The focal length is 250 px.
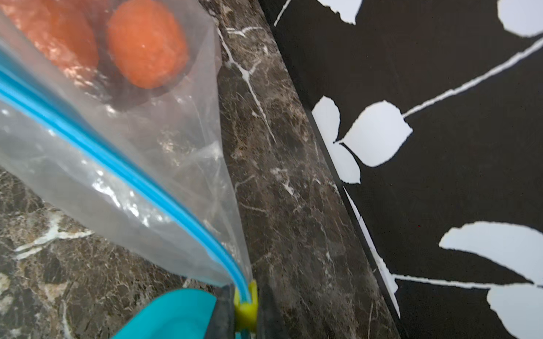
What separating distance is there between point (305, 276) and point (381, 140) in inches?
7.92

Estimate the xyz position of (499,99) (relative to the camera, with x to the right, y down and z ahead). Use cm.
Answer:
(22.2, -6.6, 26.9)

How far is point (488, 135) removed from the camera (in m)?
0.28

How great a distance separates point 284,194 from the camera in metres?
0.33

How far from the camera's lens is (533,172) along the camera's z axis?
0.27 metres

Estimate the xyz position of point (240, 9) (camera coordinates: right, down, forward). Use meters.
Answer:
(-0.049, -0.236, 0.374)

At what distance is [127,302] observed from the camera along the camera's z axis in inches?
7.95

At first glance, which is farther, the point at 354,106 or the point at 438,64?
the point at 354,106

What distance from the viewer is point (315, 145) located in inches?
15.11

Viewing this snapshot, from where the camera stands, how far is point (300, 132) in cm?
37.4

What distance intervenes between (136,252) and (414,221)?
34.6cm

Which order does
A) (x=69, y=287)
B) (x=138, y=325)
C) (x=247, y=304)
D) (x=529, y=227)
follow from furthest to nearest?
(x=529, y=227), (x=69, y=287), (x=138, y=325), (x=247, y=304)

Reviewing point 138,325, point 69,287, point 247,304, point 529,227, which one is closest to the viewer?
point 247,304

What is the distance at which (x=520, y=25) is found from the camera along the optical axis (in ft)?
0.80

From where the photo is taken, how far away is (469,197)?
31.0 centimetres

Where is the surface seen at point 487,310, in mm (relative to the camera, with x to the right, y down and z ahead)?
(248, 153, 329)

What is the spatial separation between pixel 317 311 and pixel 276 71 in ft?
1.02

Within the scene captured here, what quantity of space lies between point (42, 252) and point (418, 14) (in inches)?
16.88

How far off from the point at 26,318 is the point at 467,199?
0.43 m

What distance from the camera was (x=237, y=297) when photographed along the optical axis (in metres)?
0.09

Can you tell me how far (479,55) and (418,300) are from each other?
0.997 feet

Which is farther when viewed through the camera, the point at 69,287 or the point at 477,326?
the point at 477,326

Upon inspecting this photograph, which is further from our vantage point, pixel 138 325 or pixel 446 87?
pixel 446 87
